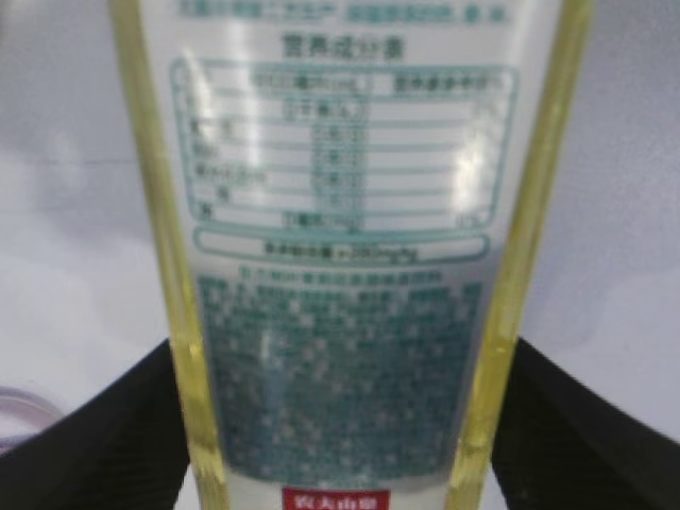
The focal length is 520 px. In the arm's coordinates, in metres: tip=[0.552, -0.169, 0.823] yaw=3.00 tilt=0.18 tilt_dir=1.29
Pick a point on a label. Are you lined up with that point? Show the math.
Label: at (347, 137)
Going straight down, the gripper lands at: (337, 344)
Gap right in the image ~ 0.001 m
Gap up in the image ~ 0.066 m
Image right, in the arm's axes = (cos(yaw), sin(yaw)) = (cos(3.00), sin(3.00)) = (-0.990, 0.141)
Image up, in the arm's axes = (-sin(yaw), cos(yaw)) = (-0.141, -0.990)
Move = gap right * image right + gap up * image up = 0.001 * (-0.990, 0.141) + 0.066 * (-0.141, -0.990) = (-0.010, -0.065) m
Goal = tip + move = (0.552, -0.169) + (-0.010, -0.065) = (0.542, -0.234) m
Distance to move = sqrt((-0.010)**2 + (-0.065)**2) = 0.066 m
Lined up (within 0.02 m)? 0.066 >= 0.02, so no
